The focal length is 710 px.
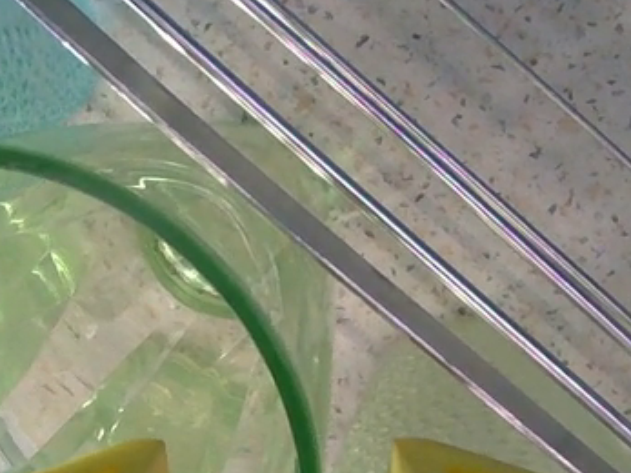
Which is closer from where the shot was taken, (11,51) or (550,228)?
(11,51)

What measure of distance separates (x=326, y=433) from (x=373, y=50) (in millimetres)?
122

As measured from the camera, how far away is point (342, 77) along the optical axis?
0.683 ft

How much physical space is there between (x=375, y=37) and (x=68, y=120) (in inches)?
3.80

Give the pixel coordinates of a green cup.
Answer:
[28, 366]

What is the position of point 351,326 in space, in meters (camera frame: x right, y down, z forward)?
(0.011, 0.028, 0.227)

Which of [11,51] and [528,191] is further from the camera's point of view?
[528,191]

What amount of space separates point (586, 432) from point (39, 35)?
19.5cm

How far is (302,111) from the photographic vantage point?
21.2cm

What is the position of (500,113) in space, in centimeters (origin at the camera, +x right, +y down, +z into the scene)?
(5.3, -3.5, 20.6)

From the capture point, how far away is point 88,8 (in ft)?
0.693

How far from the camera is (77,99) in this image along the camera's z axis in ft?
0.674

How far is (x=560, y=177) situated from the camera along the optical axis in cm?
20.9

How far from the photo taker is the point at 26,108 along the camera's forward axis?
16.0 cm

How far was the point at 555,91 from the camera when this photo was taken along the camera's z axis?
20.2cm

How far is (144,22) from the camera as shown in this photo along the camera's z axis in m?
0.210

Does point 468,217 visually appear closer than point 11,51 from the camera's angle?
No
